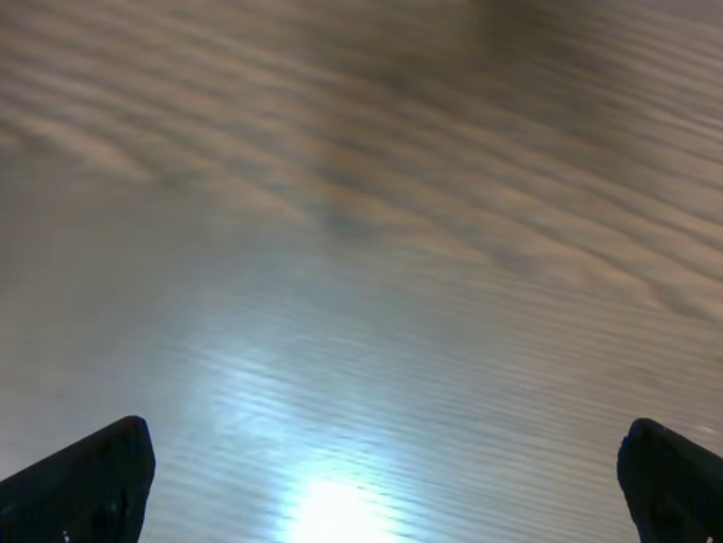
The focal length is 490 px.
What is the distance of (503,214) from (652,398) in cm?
11.9

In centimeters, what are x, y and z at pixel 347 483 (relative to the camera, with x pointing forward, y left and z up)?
(24.2, 0.7, -10.5)

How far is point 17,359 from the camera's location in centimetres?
23.8

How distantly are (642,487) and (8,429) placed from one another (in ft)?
0.896

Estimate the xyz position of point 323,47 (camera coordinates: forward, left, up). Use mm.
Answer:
(222, 17, 101)

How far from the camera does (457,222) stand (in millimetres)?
228

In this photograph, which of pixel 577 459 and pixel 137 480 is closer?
pixel 137 480

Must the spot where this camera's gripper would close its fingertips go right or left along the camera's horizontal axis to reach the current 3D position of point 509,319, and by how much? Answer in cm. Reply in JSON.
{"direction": "right", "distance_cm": 6.8}

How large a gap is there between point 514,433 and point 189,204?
0.627ft

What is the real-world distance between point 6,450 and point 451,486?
0.713 ft

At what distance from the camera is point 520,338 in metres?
0.233

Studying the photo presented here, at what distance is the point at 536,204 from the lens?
0.227 m

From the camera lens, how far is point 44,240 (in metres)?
0.232

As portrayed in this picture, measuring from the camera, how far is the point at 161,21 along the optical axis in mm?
222

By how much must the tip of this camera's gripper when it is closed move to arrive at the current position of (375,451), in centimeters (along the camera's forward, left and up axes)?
(14.5, -0.4, -5.5)

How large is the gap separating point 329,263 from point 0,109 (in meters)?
0.163

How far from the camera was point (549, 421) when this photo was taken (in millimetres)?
237

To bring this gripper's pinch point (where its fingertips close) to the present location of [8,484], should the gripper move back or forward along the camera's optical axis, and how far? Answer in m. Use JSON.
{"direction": "back", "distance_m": 0.026}

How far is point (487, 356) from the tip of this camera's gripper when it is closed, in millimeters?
151

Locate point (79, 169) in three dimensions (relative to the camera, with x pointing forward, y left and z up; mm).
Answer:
(229, 129, 47)

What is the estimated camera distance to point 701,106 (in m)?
0.221

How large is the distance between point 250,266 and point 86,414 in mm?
108

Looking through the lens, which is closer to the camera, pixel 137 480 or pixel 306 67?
pixel 137 480

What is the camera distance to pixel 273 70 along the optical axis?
223 millimetres
